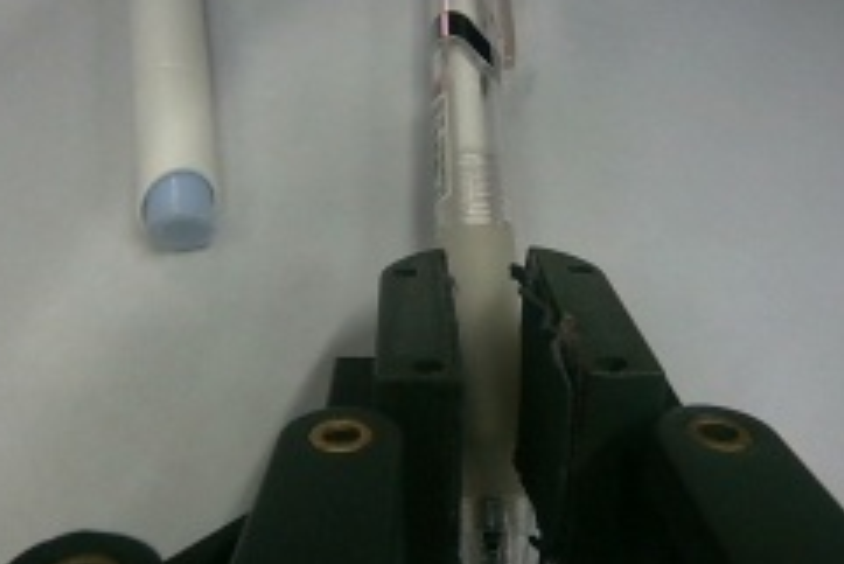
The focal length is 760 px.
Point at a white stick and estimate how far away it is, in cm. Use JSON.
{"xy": [162, 50], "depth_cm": 12.6}
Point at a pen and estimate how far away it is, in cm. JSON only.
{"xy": [467, 134], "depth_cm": 10.5}
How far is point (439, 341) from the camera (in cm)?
8.2
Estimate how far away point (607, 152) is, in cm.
13.3
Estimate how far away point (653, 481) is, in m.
0.070
